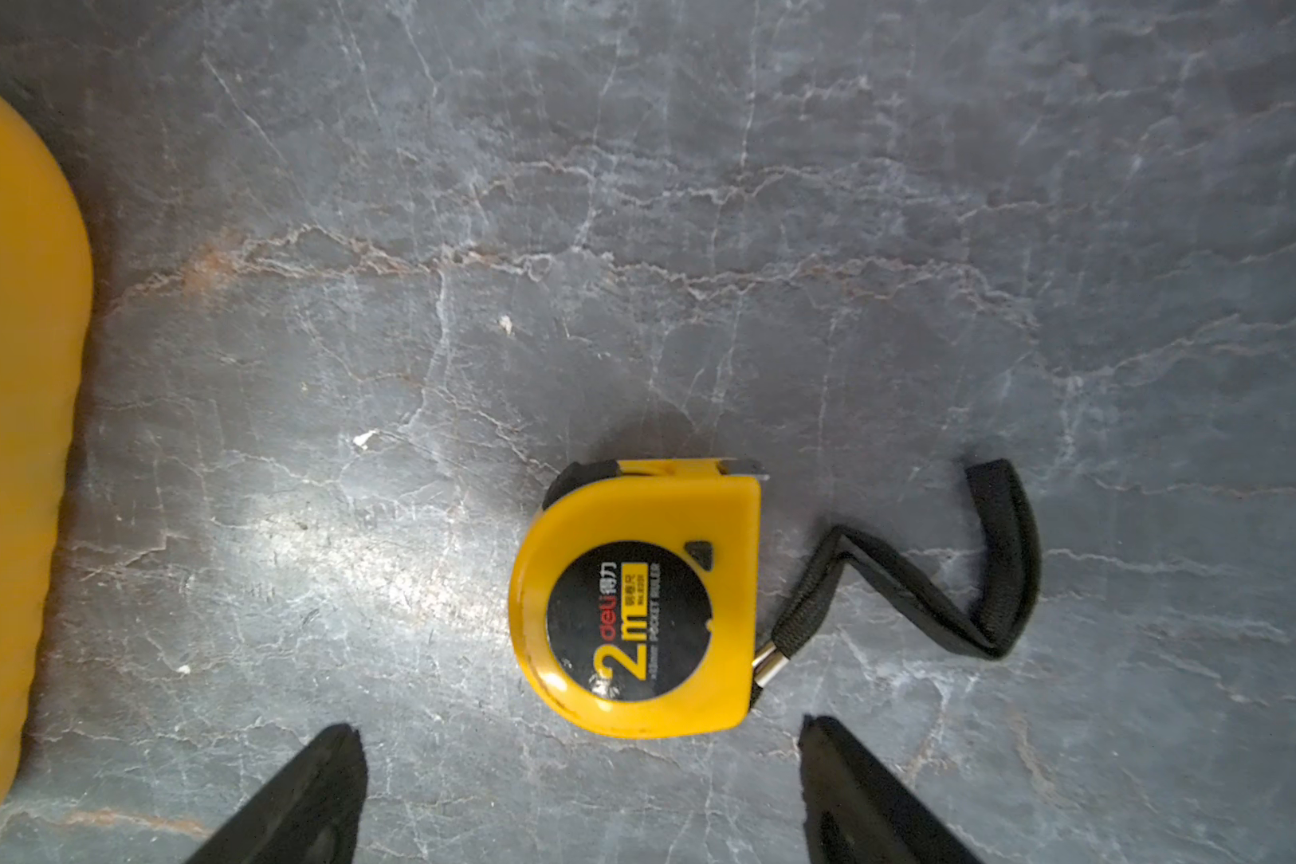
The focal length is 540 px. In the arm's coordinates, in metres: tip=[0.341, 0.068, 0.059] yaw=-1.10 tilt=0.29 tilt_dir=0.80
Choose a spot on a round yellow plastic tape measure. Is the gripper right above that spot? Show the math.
Round yellow plastic tape measure: at (632, 594)
Where the gripper would land: (591, 685)
Gap right in the picture ≈ 0.008 m
Gap up in the picture ≈ 0.021 m
Picture right, in the arm's axes = (cos(yaw), sin(yaw)) = (cos(-1.10), sin(-1.10)) = (0.454, -0.891)
Picture up, in the arm's axes = (-sin(yaw), cos(yaw)) = (0.891, 0.454)
Move = gap right · picture right + gap up · picture up = 0.008 · (0.454, -0.891) + 0.021 · (0.891, 0.454) = (0.022, 0.002) m
Target = tip + move = (0.341, 0.068) + (0.022, 0.002) = (0.363, 0.070) m
Length of the move = √(0.022² + 0.002²) = 0.022 m
Lined up (within 0.02 m)? 0.022 ≥ 0.02, so no
